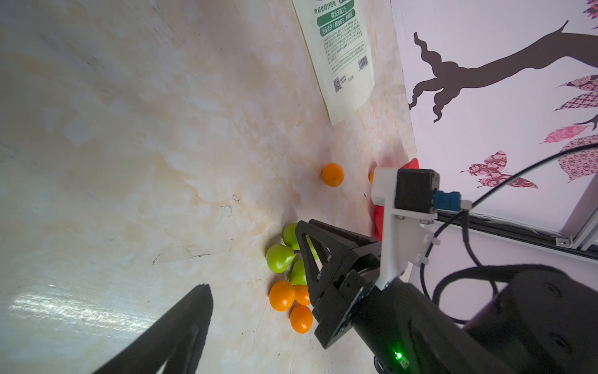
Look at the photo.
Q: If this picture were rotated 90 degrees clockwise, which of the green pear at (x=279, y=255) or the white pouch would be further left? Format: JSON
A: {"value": "the green pear"}
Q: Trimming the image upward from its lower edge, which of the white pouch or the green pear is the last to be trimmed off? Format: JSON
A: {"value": "the white pouch"}
